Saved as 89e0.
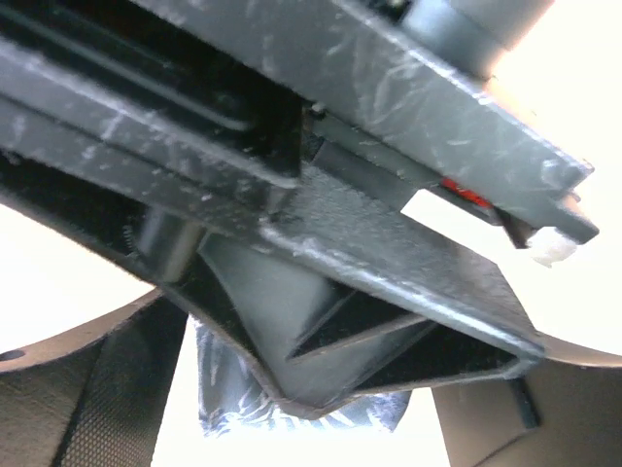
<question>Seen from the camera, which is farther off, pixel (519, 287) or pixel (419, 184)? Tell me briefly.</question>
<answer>Pixel (519, 287) lies farther out.</answer>
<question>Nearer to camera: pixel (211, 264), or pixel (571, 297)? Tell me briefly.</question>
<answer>Pixel (211, 264) is closer to the camera.</answer>
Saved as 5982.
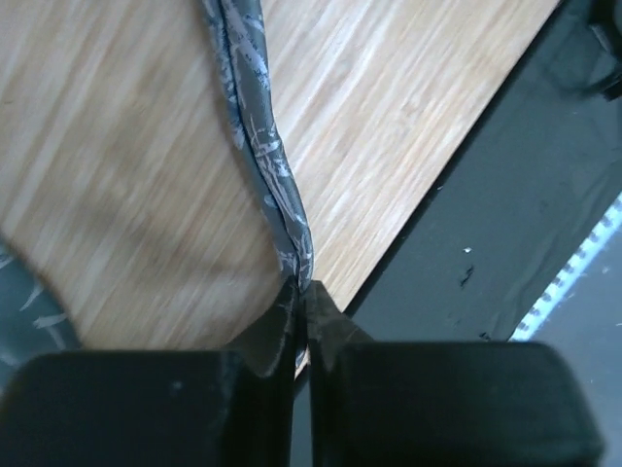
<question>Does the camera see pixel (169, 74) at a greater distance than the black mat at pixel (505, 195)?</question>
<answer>No.</answer>
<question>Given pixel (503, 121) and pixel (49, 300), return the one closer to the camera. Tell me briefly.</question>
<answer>Pixel (49, 300) is in front.</answer>
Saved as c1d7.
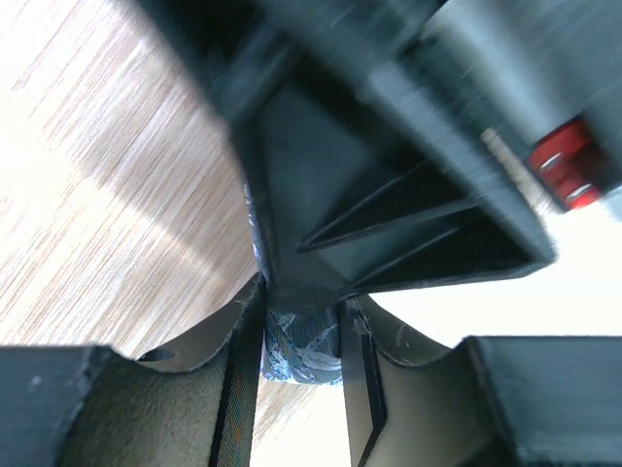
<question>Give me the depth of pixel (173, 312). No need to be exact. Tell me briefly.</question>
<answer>Estimated at 6 inches.</answer>
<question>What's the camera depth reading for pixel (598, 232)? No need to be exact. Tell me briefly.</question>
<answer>7 inches from the camera.</answer>
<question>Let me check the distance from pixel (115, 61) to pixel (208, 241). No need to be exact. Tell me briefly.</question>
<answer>My estimate is 3 inches.</answer>
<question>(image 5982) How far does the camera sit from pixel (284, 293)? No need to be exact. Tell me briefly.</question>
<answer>Around 5 inches.</answer>
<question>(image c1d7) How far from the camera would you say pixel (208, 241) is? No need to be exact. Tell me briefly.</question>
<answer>It's about 6 inches away.</answer>
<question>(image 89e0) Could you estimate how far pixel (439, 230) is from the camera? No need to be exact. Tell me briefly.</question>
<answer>That's 6 inches.</answer>
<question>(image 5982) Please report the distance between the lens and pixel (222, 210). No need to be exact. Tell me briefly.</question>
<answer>Close to 6 inches.</answer>
